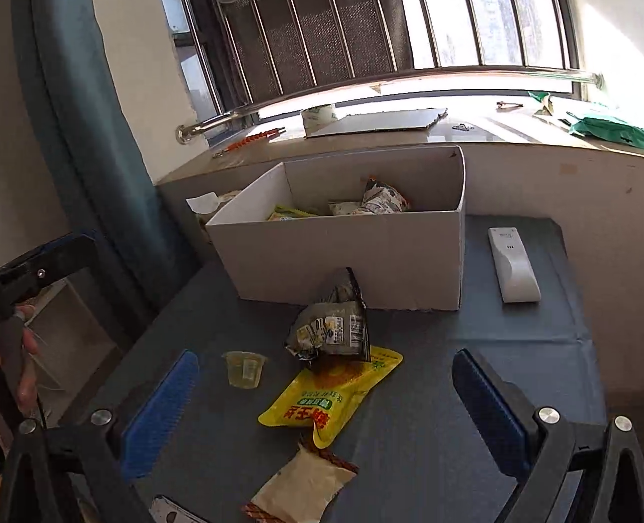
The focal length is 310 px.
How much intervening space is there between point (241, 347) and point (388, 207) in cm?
24.0

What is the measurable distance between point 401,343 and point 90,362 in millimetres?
1099

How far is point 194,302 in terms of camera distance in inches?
17.16

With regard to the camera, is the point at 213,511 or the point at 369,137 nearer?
the point at 213,511

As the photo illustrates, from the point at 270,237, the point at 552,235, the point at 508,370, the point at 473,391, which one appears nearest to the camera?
the point at 473,391

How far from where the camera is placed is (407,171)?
0.428m

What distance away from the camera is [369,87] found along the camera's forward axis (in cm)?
81.8

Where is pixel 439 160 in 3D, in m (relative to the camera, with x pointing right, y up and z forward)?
(0.169, 0.145, 0.401)

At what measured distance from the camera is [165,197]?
2.368ft

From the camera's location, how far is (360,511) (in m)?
0.167

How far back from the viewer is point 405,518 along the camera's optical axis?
0.155 metres

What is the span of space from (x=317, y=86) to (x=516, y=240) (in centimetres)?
77.4

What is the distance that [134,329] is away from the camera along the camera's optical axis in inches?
33.35

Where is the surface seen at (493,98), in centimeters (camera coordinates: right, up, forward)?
(49.2, 46.8, 69.2)

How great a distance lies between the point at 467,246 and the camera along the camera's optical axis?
390mm

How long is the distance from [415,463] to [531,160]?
0.426 m

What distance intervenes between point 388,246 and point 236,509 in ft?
0.890

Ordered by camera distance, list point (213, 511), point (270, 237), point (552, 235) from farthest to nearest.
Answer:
point (552, 235) → point (270, 237) → point (213, 511)

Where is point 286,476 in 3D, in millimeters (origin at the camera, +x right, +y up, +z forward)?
(-27, -161, 188)

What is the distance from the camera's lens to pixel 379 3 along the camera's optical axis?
0.614m

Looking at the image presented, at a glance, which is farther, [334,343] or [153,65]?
[153,65]

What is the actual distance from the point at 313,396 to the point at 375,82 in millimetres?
843

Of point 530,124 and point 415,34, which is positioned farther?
point 415,34
